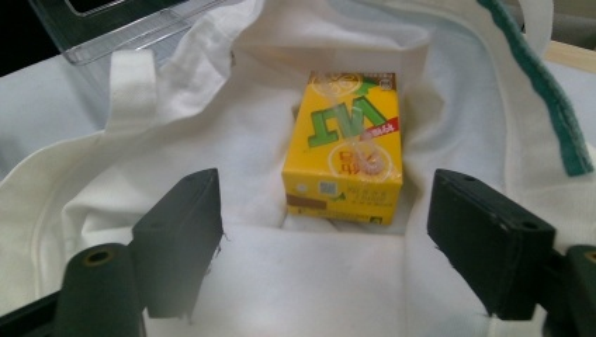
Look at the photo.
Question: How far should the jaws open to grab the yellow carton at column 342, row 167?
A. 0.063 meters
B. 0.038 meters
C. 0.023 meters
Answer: A

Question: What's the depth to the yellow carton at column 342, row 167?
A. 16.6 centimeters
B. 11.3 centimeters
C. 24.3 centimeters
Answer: A

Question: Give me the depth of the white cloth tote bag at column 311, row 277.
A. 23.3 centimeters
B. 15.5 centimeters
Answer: B

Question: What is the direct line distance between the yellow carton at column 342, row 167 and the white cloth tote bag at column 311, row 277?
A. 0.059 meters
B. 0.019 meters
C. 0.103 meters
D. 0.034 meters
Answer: A

